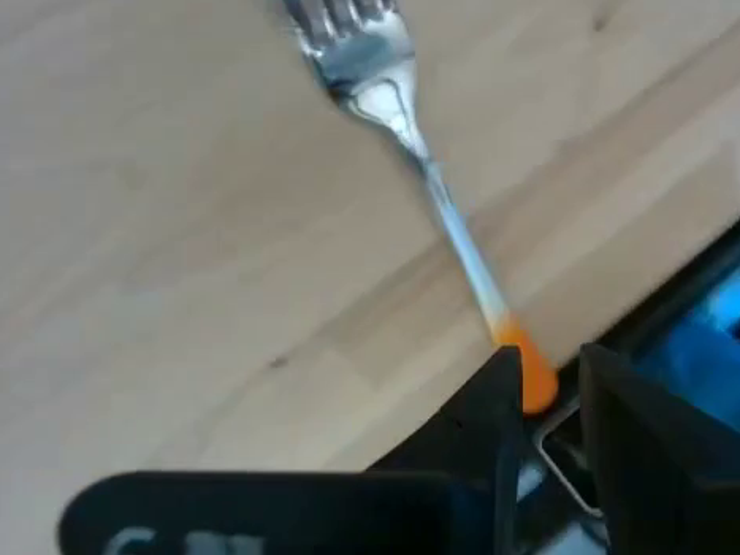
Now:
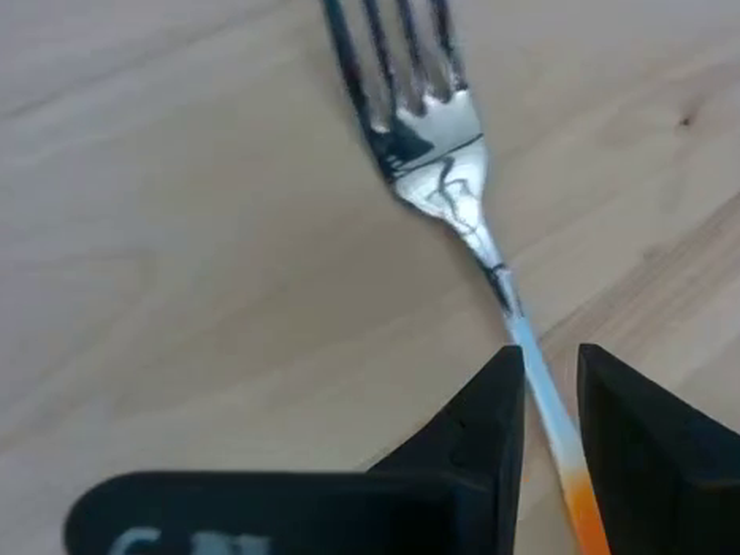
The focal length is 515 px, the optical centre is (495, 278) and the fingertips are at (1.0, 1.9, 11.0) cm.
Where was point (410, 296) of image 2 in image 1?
[353, 190]
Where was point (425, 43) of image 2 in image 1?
out of view
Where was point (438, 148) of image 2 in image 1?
[370, 61]
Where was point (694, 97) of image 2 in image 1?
[607, 3]
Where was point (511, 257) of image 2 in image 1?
[439, 154]
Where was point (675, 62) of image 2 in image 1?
out of view
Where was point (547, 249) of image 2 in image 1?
[471, 145]
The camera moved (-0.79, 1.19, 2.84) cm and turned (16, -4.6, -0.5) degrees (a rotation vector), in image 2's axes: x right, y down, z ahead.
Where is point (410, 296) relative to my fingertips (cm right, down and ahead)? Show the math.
Match in image 1: (353, 190)
Lens distortion: small
Without the rotation = (353, 190) rotated by (-16, 4.6, 0.5) degrees = (398, 334)
Parallax in y = 334 - 296 = 38 px
Pixels from centre = 334 - 278 = 56 px
Depth = (focal length × move down - pixels from centre × move ahead) / parallax = (515 × 1.19 - 56 × 2.84) / 38 = (612.85 - 159.04) / 38 = 453.81 / 38 = 11.9 cm
Right of the camera = (x - centre x) × depth / focal length = (410 - 495) × 11.9 / 515 = -2.0 cm
Down from the camera = (y - centre y) × depth / focal length = (296 - 278) × 11.9 / 515 = 0.4 cm
Offset = (right, down, depth) - fingertips = (-2.0, 0.4, 11.9) - (1.0, 1.9, 11.0) = (-3.0, -1.5, 0.9) cm
Would closing now pinch that exact spot? maybe
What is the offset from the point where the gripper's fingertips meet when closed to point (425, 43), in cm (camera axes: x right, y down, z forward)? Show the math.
Match in image 1: out of view, so can't triangulate
Estimated depth ≈ 11.0 cm
Right of the camera = (x - centre x) × depth / focal length = (425 - 495) × 11.0 / 515 = -1.5 cm
Down from the camera = (y - centre y) × depth / focal length = (43 - 278) × 11.0 / 515 = -5.0 cm
Offset = (right, down, depth) - fingertips = (-1.5, -5.0, 11.0) - (1.0, 1.9, 11.0) = (-2.5, -6.9, 0.0) cm
Would closing now pinch that exact spot? no
